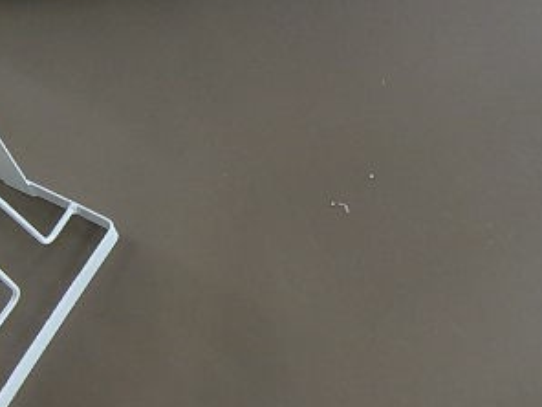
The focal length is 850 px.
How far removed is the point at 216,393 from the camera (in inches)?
17.49

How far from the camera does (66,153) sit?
51.2 cm

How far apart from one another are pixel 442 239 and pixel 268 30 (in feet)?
0.578

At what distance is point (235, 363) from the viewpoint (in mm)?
451

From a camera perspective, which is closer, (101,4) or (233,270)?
(233,270)

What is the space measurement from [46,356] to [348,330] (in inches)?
6.25

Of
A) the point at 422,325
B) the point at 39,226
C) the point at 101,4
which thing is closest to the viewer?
the point at 422,325

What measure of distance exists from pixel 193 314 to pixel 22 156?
5.51 inches

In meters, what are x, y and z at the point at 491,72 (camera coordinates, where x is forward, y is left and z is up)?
(0.530, -0.139, 0.083)

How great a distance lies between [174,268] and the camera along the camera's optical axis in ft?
1.565

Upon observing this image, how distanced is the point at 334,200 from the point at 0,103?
0.206 meters

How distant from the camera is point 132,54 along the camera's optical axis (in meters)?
0.542

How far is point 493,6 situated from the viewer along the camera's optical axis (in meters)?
0.553

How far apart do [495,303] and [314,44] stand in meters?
0.199

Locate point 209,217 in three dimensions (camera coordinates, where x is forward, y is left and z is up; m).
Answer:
(0.490, 0.034, -0.008)

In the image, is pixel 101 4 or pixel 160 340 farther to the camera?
pixel 101 4

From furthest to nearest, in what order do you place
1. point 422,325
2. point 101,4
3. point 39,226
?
point 101,4 > point 39,226 > point 422,325

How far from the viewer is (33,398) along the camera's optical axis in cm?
44.6

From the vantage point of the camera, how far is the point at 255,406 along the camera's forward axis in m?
0.441

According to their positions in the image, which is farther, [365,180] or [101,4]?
[101,4]

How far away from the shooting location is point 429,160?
50.3 centimetres

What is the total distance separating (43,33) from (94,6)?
0.119 ft

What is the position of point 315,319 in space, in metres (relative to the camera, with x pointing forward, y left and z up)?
(0.461, -0.024, -0.063)
